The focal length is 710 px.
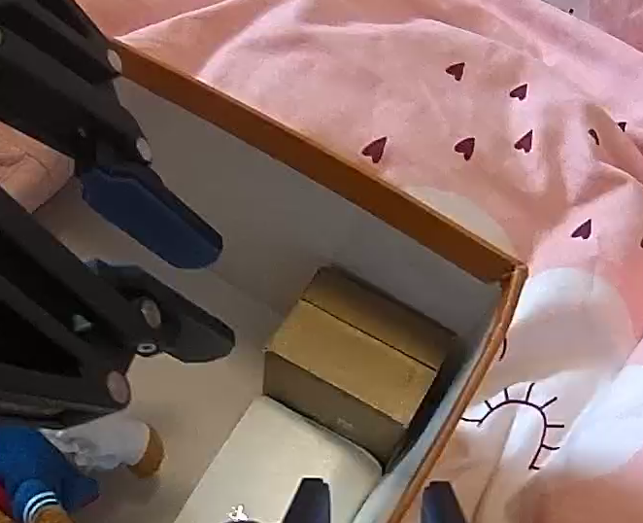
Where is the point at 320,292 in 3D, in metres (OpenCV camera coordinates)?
(-0.001, 0.011, 0.275)

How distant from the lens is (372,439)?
266mm

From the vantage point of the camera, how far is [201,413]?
0.298m

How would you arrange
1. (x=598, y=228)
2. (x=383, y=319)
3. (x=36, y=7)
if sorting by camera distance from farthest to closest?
(x=598, y=228)
(x=383, y=319)
(x=36, y=7)

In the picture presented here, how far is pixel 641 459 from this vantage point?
0.246 meters

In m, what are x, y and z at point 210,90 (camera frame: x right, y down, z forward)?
(-0.039, -0.059, 0.248)

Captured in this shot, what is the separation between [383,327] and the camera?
0.270m

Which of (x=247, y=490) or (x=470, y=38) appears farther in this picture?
(x=470, y=38)

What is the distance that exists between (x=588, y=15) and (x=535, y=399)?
1.053ft

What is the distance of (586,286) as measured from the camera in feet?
1.098

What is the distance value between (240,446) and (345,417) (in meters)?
0.041

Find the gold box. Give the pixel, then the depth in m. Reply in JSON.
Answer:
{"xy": [359, 355], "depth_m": 0.262}

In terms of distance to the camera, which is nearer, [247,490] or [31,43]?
[31,43]

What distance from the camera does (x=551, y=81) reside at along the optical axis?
0.406m

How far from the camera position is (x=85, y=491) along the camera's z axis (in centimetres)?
23.1

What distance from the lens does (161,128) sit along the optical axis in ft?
0.907

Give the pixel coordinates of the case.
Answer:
[287, 467]

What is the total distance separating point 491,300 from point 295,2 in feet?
0.797

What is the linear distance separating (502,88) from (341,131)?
0.109m
